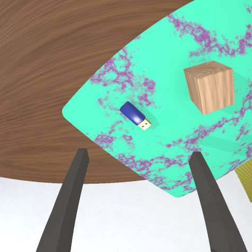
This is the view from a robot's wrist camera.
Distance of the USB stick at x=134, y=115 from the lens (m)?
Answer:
approx. 0.150 m
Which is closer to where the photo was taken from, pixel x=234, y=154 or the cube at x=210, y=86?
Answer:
the cube at x=210, y=86
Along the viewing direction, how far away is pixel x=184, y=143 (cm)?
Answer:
approx. 18.4 cm
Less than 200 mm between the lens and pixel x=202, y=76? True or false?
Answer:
true
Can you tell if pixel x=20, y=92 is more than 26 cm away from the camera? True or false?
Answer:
false
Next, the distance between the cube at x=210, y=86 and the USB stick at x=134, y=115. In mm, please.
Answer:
approx. 83 mm
